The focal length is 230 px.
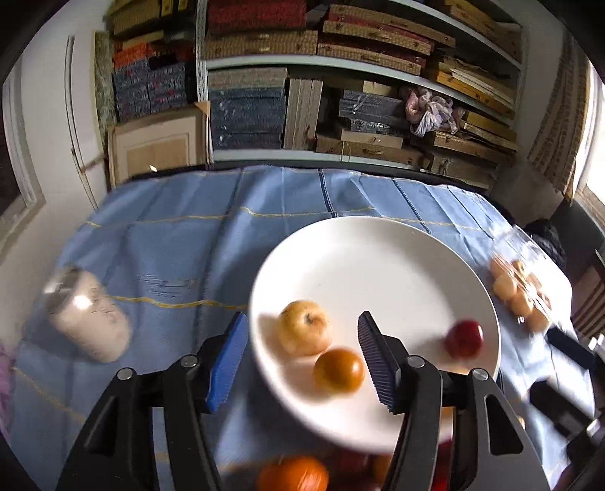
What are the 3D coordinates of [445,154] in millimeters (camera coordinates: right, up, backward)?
(803, 583, -1043)

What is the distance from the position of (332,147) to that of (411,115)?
0.463 metres

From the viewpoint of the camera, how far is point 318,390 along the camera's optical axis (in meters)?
0.158

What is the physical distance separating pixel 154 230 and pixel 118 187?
25.9 cm

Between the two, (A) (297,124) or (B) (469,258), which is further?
(A) (297,124)

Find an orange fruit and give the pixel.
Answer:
(339, 371)

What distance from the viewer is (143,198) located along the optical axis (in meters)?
0.367

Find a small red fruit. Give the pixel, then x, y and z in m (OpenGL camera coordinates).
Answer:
[464,338], at (0.147, -0.074, -0.165)

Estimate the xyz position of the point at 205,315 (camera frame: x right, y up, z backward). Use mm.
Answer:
(-97, -57, -210)

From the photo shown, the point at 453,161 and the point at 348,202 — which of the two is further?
the point at 453,161

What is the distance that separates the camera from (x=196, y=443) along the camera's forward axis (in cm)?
3.9

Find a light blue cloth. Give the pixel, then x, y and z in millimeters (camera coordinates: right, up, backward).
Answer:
(182, 242), at (-164, 20, -285)

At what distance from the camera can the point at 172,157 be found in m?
0.970

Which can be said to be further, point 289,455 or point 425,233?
point 425,233

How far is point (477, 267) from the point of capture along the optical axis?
28.6 centimetres

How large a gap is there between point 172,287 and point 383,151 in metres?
1.225

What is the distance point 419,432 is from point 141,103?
1554 millimetres

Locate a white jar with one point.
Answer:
(89,321)

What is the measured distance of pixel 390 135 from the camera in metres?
1.064

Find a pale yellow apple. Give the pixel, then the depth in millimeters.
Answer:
(303, 328), 165 millimeters

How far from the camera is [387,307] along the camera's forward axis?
0.226m

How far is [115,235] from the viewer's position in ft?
0.933
